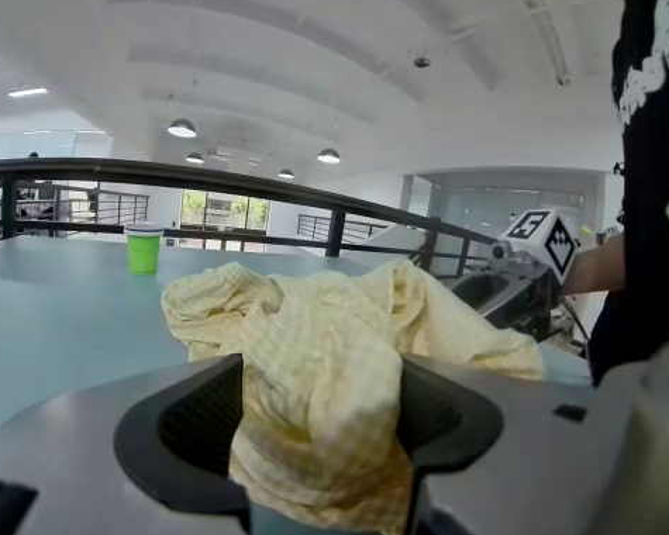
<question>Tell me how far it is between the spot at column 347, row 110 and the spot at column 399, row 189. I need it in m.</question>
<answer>2.29</answer>
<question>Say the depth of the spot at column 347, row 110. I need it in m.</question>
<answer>4.33</answer>
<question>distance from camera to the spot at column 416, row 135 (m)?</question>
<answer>3.95</answer>
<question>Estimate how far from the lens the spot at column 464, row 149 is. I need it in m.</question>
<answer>3.20</answer>
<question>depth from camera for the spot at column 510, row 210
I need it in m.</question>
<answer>4.07</answer>
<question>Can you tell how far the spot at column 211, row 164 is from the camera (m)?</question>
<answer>5.51</answer>
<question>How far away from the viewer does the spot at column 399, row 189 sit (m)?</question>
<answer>4.56</answer>
